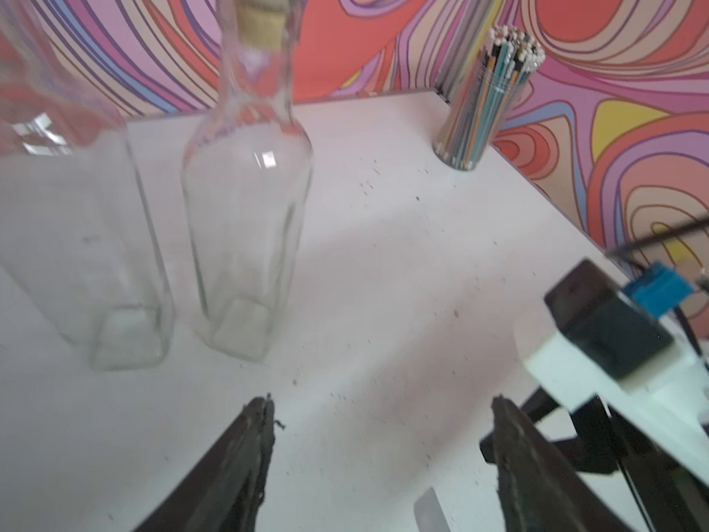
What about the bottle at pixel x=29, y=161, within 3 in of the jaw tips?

no

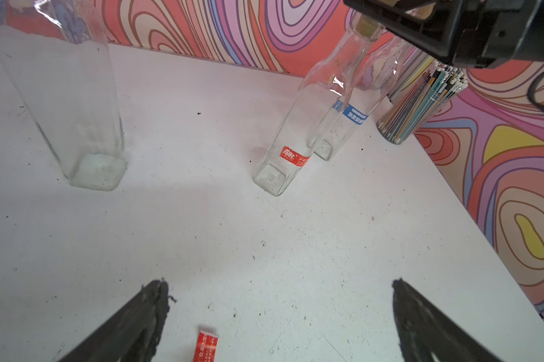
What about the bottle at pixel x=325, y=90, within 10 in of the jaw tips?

yes

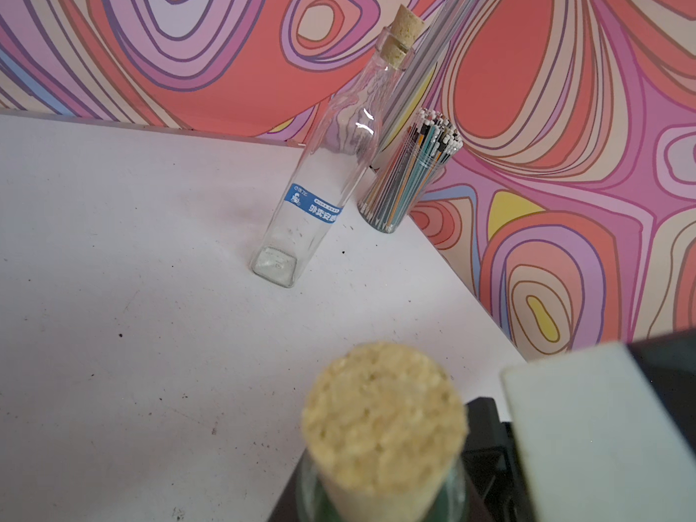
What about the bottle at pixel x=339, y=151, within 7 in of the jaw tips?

no

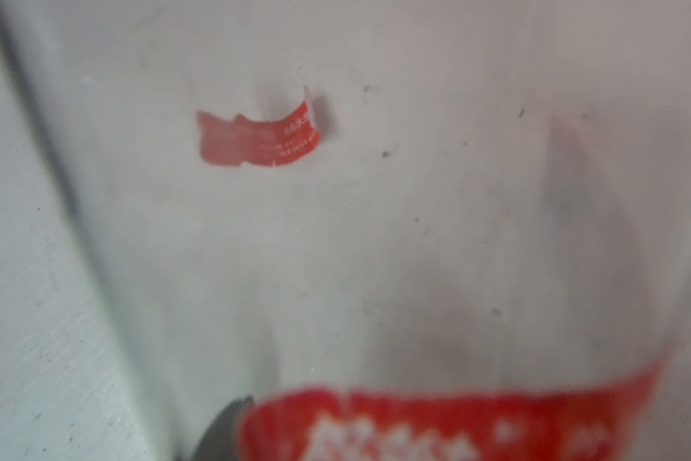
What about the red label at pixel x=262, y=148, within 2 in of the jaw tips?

no

